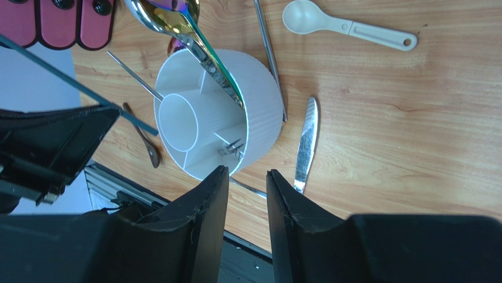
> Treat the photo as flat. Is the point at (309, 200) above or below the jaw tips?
In the photo, the point at (309, 200) is below the jaw tips.
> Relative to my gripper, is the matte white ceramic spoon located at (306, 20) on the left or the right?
It's right for the matte white ceramic spoon located at (306, 20).
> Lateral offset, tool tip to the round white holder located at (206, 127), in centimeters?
4.2 centimeters to the left.
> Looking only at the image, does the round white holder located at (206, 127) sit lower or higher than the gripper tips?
In the image, the round white holder located at (206, 127) appears higher than the gripper tips.
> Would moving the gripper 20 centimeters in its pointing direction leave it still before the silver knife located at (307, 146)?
no
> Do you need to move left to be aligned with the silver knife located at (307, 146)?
no
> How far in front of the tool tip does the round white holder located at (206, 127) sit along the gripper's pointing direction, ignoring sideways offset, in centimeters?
9.2 centimeters along the approach axis.
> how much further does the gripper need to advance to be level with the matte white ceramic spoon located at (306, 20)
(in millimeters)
That'd be 187 millimeters.
